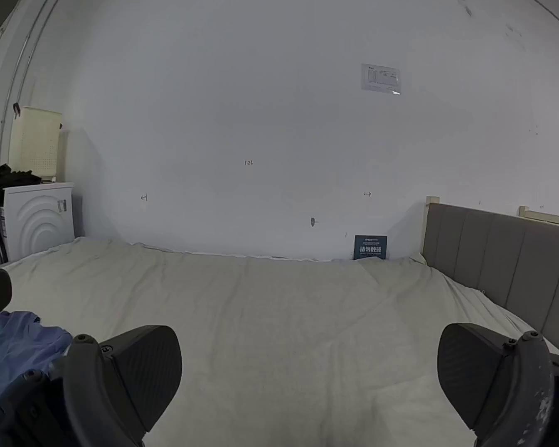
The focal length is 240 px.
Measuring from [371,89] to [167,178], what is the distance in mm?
1208

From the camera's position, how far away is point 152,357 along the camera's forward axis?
0.229 feet

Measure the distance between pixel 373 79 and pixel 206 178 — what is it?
1.036 metres

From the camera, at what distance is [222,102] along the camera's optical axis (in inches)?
44.69

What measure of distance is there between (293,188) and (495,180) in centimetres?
126.1

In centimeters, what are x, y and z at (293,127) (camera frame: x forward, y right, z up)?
(111.9, 6.0, 48.1)

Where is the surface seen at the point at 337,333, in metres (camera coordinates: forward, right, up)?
(0.519, 0.133, -0.267)

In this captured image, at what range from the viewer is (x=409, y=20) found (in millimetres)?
919

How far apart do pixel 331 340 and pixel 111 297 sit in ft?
2.132

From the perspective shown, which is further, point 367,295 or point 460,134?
point 460,134

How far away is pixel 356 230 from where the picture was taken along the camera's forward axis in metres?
1.164

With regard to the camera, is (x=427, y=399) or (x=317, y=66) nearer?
(x=427, y=399)

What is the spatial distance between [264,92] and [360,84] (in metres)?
0.507

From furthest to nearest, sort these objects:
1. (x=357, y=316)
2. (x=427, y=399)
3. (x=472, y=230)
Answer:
(x=472, y=230) → (x=357, y=316) → (x=427, y=399)

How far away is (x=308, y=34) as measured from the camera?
1.019 m

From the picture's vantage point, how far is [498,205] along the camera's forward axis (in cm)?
103.5

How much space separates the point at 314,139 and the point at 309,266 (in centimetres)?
61.4

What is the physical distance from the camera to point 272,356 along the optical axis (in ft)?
1.481

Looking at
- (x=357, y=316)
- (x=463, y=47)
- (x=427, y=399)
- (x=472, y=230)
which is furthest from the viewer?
(x=463, y=47)

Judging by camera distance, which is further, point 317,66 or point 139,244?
point 139,244

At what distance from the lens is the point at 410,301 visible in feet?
2.058

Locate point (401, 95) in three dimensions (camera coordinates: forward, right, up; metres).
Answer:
(1.023, 0.635, 0.688)

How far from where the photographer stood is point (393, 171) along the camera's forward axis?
43.18 inches
